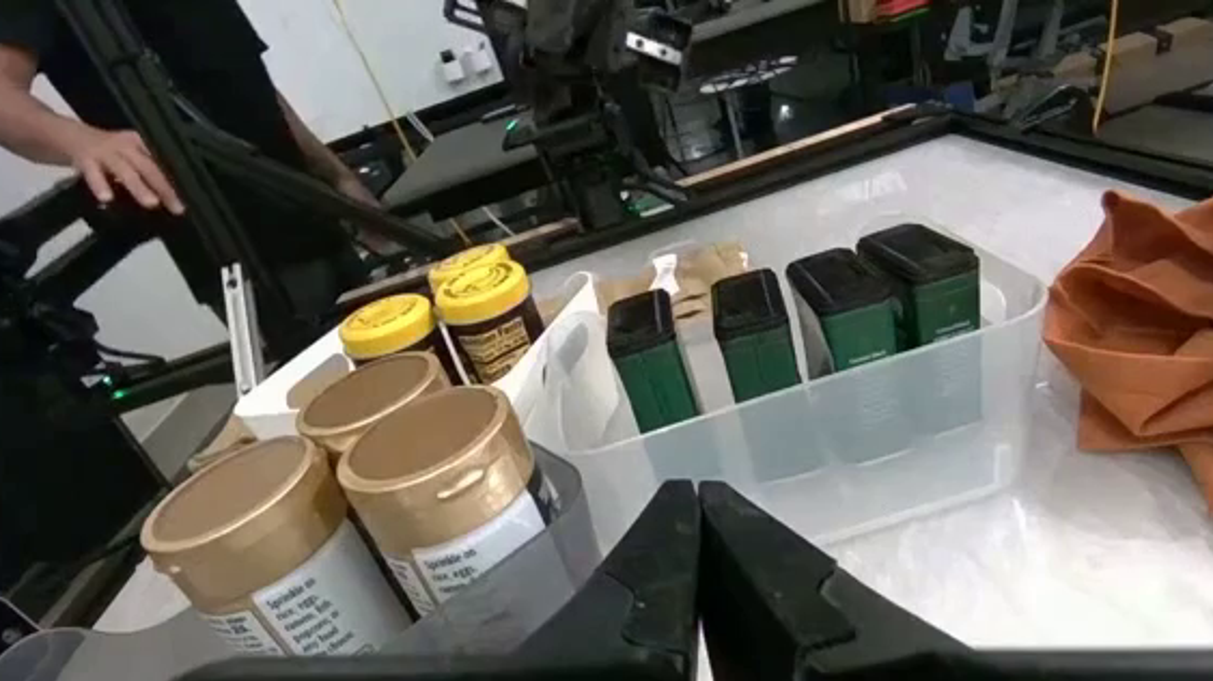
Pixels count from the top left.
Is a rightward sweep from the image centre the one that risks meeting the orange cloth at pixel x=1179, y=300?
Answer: yes
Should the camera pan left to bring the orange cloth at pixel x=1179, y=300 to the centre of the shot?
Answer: no
